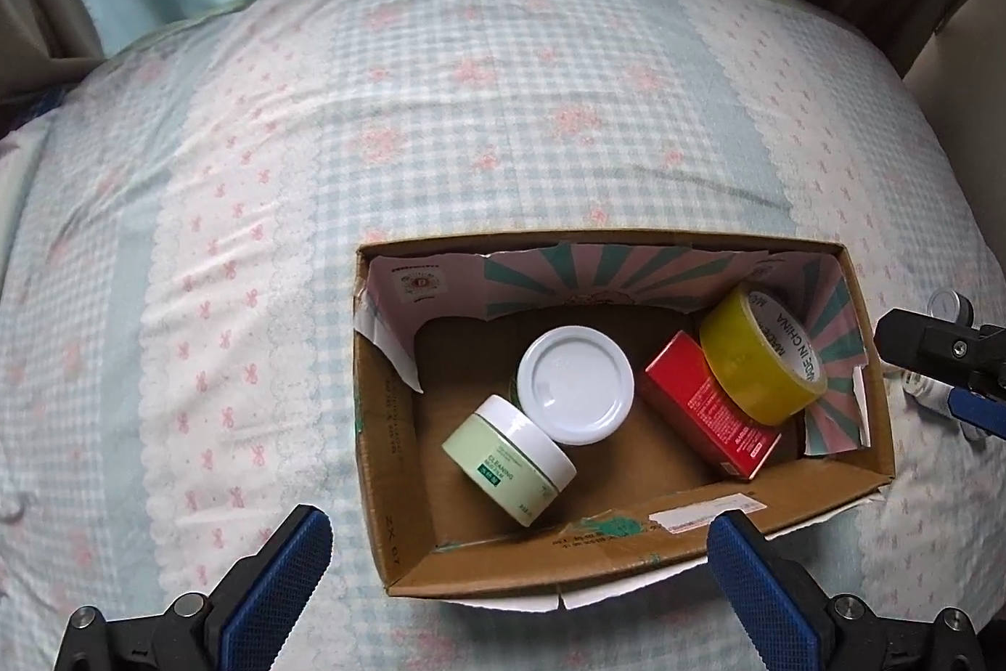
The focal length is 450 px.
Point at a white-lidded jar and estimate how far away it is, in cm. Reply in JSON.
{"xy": [576, 383], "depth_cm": 25.3}
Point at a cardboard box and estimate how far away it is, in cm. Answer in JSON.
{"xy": [406, 521], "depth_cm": 22.4}
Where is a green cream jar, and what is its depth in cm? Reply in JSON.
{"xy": [504, 467], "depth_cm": 22.6}
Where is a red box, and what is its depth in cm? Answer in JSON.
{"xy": [710, 405], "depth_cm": 27.1}
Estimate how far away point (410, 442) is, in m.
0.265
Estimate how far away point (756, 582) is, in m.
0.081
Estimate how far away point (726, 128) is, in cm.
35.5
